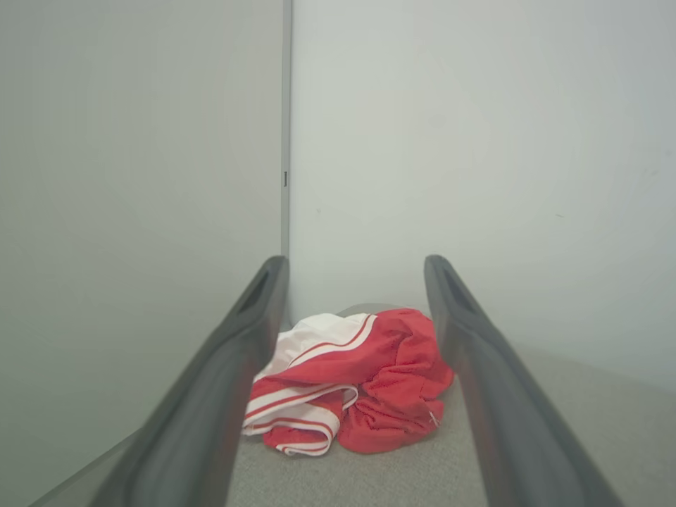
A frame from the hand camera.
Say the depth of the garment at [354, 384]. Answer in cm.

Relative to the camera, the garment at [354, 384] sits at a depth of 34.1 centimetres.

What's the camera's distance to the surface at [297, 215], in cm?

Seen from the camera, the surface at [297, 215] lies at a depth of 91.7 centimetres.

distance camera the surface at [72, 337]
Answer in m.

Seen from the camera, the surface at [72, 337] lies at a depth of 0.564 metres.

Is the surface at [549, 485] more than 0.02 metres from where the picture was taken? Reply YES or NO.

YES.

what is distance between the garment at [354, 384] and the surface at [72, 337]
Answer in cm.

A straight line from the garment at [354, 384] to the surface at [72, 337] would be 48.9 centimetres long.

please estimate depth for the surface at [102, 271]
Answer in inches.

The surface at [102, 271] sits 22.8 inches from the camera.

